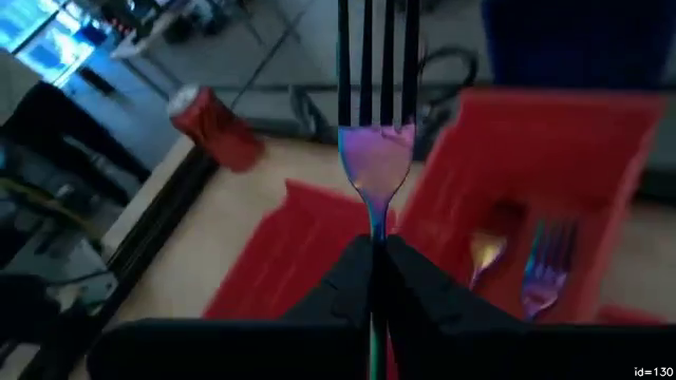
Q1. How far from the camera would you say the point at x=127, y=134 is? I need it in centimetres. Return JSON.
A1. {"value_cm": 315.0}

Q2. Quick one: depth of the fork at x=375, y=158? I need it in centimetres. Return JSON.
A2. {"value_cm": 10.1}

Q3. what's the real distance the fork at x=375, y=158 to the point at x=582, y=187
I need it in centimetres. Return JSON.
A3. {"value_cm": 19.2}

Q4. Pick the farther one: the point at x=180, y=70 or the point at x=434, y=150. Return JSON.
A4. {"value": "point at x=180, y=70"}

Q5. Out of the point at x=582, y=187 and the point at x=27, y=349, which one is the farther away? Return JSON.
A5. {"value": "point at x=27, y=349"}

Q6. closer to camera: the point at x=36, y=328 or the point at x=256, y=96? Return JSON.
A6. {"value": "point at x=36, y=328"}

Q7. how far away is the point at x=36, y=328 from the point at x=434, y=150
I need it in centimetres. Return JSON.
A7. {"value_cm": 50.7}

